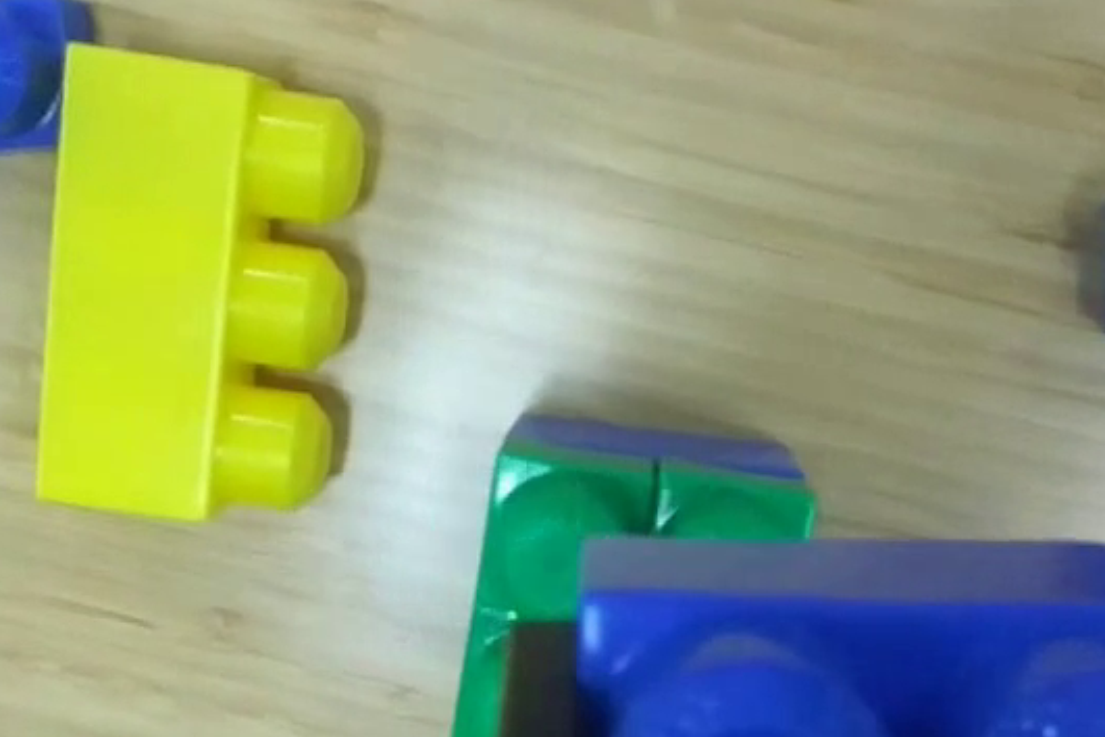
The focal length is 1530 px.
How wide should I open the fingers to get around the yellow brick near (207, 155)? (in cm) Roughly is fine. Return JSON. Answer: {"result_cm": 6}
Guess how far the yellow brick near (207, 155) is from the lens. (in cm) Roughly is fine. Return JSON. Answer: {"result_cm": 32}
